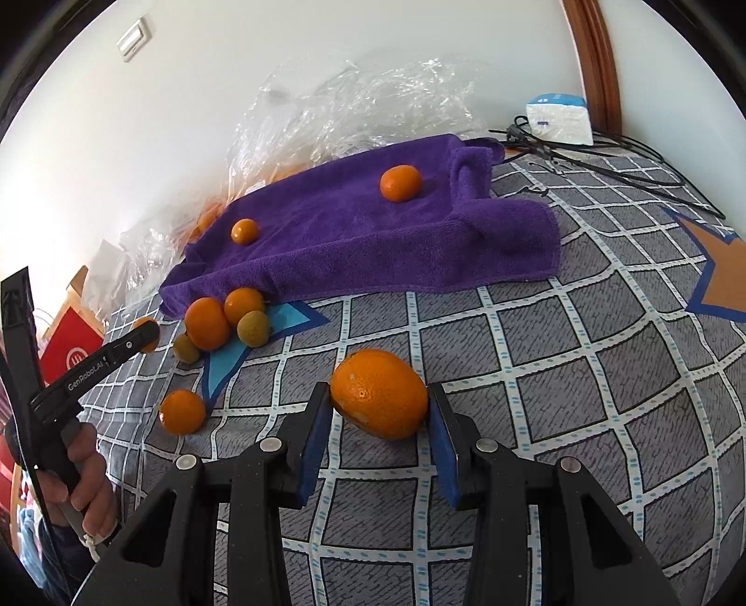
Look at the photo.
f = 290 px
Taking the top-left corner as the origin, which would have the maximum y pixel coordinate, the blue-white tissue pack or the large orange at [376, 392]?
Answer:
the large orange
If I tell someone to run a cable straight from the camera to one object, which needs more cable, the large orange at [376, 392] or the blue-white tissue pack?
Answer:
the blue-white tissue pack
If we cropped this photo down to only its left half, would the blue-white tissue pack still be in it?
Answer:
no
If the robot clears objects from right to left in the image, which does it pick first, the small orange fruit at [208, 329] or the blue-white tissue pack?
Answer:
the blue-white tissue pack
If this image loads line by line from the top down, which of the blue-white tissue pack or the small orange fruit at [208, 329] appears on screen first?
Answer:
the blue-white tissue pack
